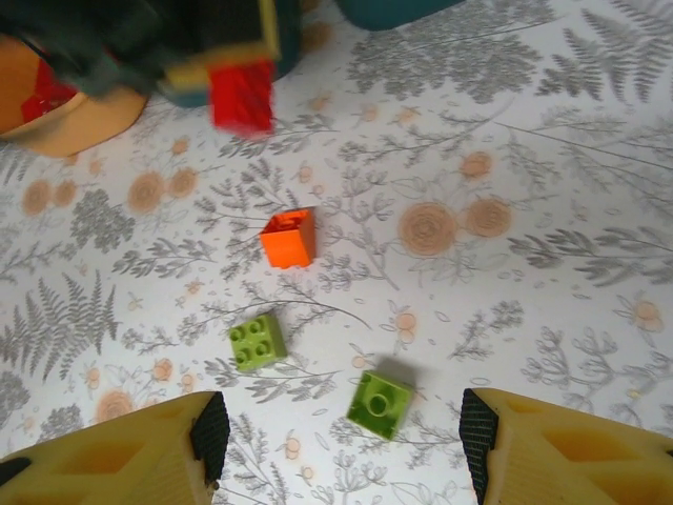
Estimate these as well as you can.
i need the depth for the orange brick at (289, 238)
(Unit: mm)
287 millimeters.
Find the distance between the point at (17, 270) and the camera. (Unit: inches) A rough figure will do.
16 inches.
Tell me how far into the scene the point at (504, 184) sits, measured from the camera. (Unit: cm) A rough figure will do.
28 centimeters.
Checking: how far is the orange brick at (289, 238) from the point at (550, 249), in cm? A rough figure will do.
17 centimeters.
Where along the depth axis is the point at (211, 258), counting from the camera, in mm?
339 millimeters.
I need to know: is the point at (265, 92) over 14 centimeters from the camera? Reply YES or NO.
YES.
